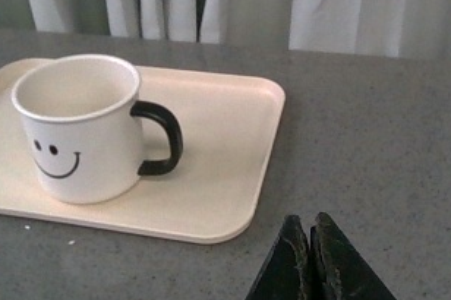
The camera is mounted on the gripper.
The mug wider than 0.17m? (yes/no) no
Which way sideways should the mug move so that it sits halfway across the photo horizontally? right
